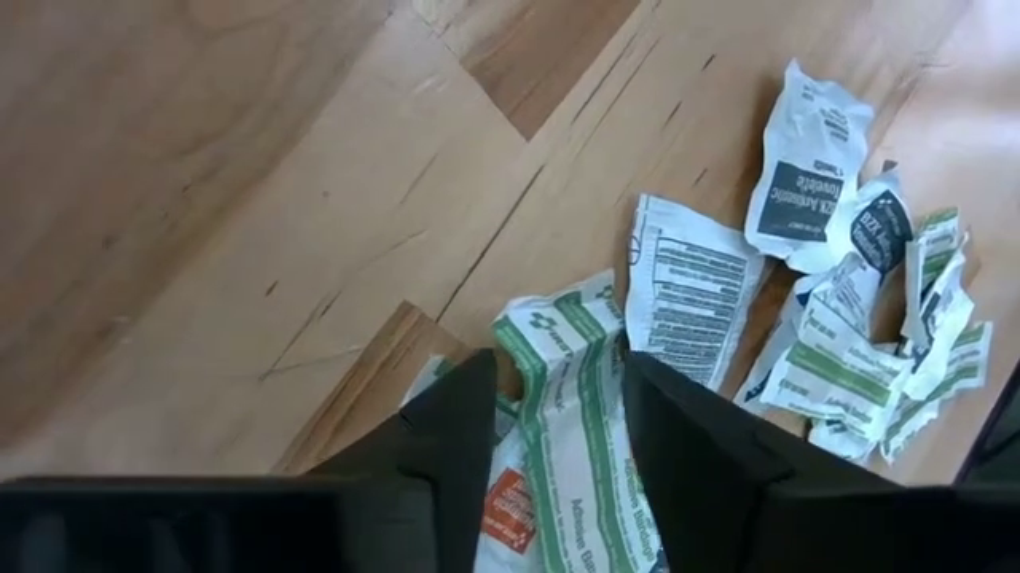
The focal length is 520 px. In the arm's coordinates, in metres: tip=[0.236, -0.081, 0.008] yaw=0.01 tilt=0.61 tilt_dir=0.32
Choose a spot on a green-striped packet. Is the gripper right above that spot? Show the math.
Green-striped packet: at (576, 430)
Where the gripper would land: (549, 375)
Error right in the image ≈ 0.010 m
Error up in the image ≈ -0.017 m
Image right, in the arm's axes = (cos(yaw), sin(yaw)) = (cos(0.01), sin(0.01)) = (1.000, 0.010)
Image up, in the arm's axes = (-sin(yaw), cos(yaw)) = (-0.010, 1.000)
Move = error right × image right + error up × image up = 0.010 × (1.000, 0.010) + (-0.017) × (-0.010, 1.000) = (0.010, -0.017) m
Target = tip + move = (0.236, -0.081) + (0.010, -0.017) = (0.246, -0.098) m
Distance to move = √(0.010² + (-0.017)²) = 0.01972 m
Lined up (within 0.02 m)? 0.01972 < 0.02, so yes
